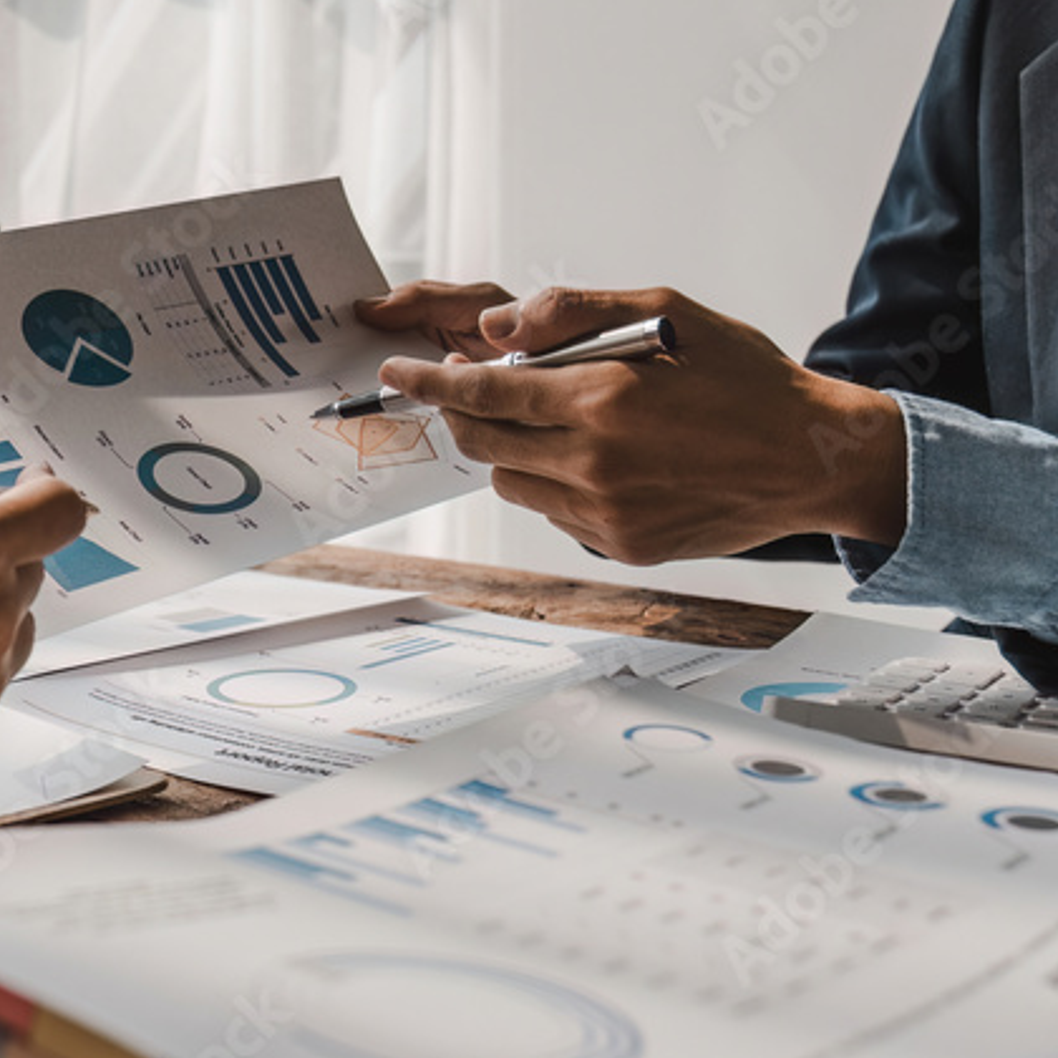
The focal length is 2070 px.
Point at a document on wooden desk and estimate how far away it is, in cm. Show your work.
Location: (336, 688)
Edge pixels: (8, 704), (739, 653)
Size in pixels = √((739 − 8)² + (704 − 653)²) = 733 px
True size ≈ 31.2 cm
Distance = focal length × true size ÷ size in pixels = 2070 × 31.2 ÷ 733 = 88.1 cm
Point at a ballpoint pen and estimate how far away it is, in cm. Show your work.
Location: (545, 358)
Edge pixels: (308, 416), (673, 328)
Size in pixels = √((673 − 308)² + (416 − 328)²) = 375 px
True size ≈ 14.7 cm
Distance = focal length × true size ÷ size in pixels = 2070 × 14.7 ÷ 375 = 81.1 cm
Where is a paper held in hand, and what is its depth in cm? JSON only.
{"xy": [132, 379], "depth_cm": 88.9}
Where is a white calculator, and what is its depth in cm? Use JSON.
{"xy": [991, 719], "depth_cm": 78.1}
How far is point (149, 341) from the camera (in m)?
0.900
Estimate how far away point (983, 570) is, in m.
0.820
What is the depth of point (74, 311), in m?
0.885
